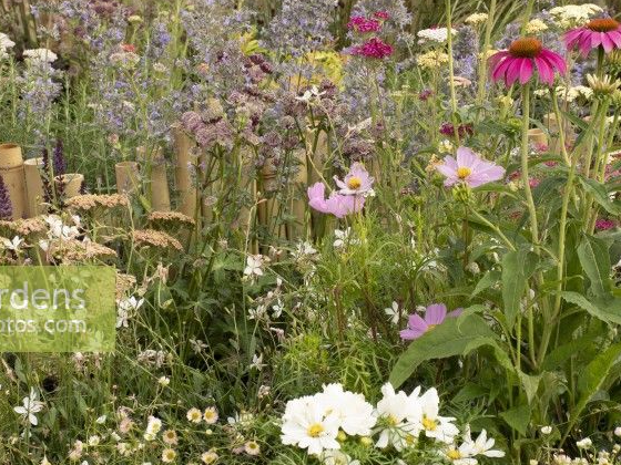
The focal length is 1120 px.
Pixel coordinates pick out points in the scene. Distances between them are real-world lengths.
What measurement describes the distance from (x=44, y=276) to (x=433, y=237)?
3.44 feet

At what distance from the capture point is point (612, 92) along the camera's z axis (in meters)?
2.22

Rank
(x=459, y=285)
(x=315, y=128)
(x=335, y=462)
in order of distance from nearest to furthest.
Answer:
(x=335, y=462) → (x=459, y=285) → (x=315, y=128)

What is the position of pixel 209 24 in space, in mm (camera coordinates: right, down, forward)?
(-375, -768, 4154)

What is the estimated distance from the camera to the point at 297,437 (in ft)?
7.25

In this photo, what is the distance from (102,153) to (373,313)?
144 centimetres

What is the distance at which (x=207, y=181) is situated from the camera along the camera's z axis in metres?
3.15

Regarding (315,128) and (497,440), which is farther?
(315,128)

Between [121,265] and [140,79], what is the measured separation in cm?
127

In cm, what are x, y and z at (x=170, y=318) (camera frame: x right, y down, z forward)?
(-41, 25, 326)

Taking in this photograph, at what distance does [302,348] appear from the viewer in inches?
108

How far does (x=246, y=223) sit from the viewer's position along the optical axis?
3525mm

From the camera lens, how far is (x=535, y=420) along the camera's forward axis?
8.30 feet

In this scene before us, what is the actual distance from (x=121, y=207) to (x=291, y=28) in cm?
89

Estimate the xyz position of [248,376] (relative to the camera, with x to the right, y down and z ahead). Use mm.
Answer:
(-171, 402, 3112)

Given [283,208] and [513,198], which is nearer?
[513,198]

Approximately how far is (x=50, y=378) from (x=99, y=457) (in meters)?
0.53

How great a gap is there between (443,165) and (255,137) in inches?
31.6

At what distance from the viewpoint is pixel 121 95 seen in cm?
394

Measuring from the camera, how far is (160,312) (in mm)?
3253

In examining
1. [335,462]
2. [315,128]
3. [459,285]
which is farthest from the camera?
[315,128]

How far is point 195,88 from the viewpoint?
362 cm
